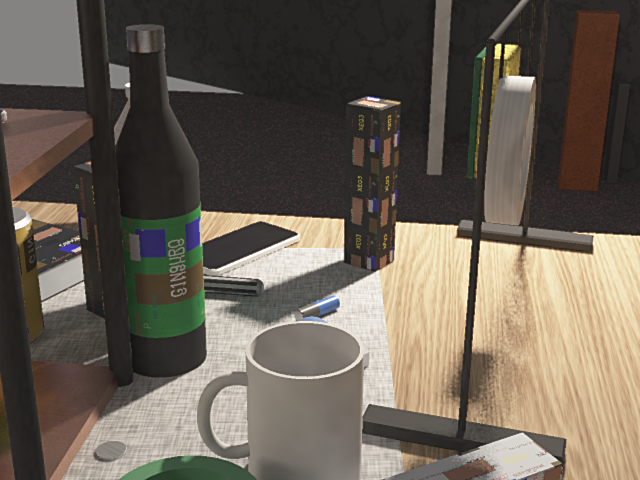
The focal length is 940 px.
Prompt: how far away is the battery at (x=318, y=308) from the camera in this shot
A rough figure will do. Tell me briefly.
Response: 94 cm from the camera.

Prompt: How far is the coin at (x=110, y=450) from where the picture was taken? A rough figure will do. Tell me briefly.
Response: 73 cm, roughly.

Prompt: Of the two, the mug at (x=294, y=407) and the bottle at (x=159, y=220), which one is farther back? Answer in a sentence.
Response: The bottle is further away.

Prompt: From where this photo was taken, how far away is the spot at (x=10, y=368)? A rough figure will do. Answer in a sentence.
Response: The camera is 60 cm from the spot at (x=10, y=368).

Prompt: How far from the camera would you say the spot at (x=618, y=5) is? A rough figure will do. Tell me briefly.
Response: 377 cm, roughly.

Prompt: Can you tell how far the spot at (x=498, y=3) is from the camera? A rough figure will do. Answer in a sentence.
Response: It's 412 cm away.

Prompt: the depth at the spot at (x=18, y=309)? A rough figure will do. Tell me briefly.
Response: Close to 59 cm.

